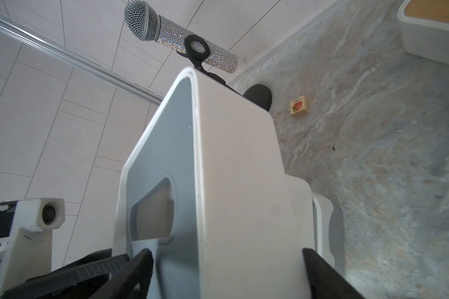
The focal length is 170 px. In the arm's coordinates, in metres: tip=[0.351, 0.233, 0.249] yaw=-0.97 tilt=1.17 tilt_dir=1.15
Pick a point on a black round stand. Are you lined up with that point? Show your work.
Black round stand: at (258, 94)
Spot straight below the gripper: (360, 251)
Error right in the image ≈ -0.121 m
Error up in the image ≈ 0.335 m
Image right, in the arm's axes = (cos(yaw), sin(yaw)) = (cos(-0.97), sin(-0.97)) = (0.565, -0.825)
Image up, in the arm's axes = (-sin(yaw), cos(yaw)) = (0.825, 0.565)
Move = error right × image right + error up × image up = -0.121 × (0.565, -0.825) + 0.335 × (0.825, 0.565) = (0.208, 0.289) m
Target = tip + move = (0.351, 0.233) + (0.208, 0.289) = (0.559, 0.522) m
Length of the move = √(0.208² + 0.289²) = 0.356 m
Lined up (within 0.02 m)? 0.356 ≥ 0.02, so no
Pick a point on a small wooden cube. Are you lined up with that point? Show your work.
Small wooden cube: at (298, 104)
Spot straight below the gripper: (360, 251)
Error right in the image ≈ -0.030 m
Error up in the image ≈ 0.244 m
Image right, in the arm's axes = (cos(yaw), sin(yaw)) = (cos(-0.97), sin(-0.97)) = (0.565, -0.825)
Image up, in the arm's axes = (-sin(yaw), cos(yaw)) = (0.825, 0.565)
Move = error right × image right + error up × image up = -0.030 × (0.565, -0.825) + 0.244 × (0.825, 0.565) = (0.184, 0.163) m
Target = tip + move = (0.351, 0.233) + (0.184, 0.163) = (0.535, 0.396) m
Length of the move = √(0.184² + 0.163²) = 0.246 m
Lined up (within 0.02 m)? 0.246 ≥ 0.02, so no
